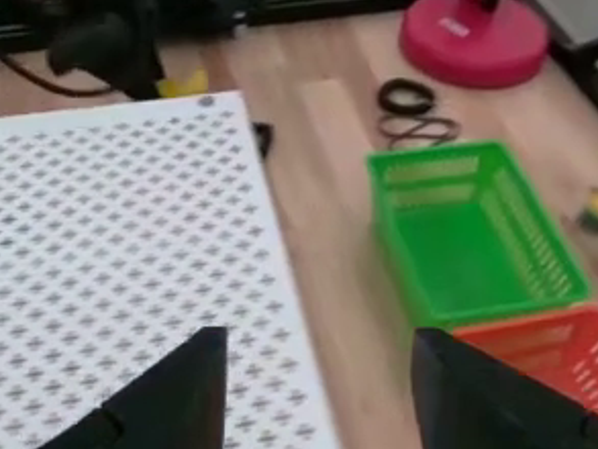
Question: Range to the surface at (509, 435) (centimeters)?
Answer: approximately 7.3 cm

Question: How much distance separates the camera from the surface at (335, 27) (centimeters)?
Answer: approximately 72.6 cm

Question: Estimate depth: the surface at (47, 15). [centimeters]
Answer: approximately 65.0 cm

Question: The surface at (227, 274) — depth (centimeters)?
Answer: approximately 32.7 cm

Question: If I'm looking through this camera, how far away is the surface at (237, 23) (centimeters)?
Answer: approximately 69.4 cm

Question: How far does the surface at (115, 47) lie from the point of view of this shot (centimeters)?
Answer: approximately 47.7 cm

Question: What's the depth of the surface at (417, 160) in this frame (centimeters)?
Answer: approximately 51.9 cm

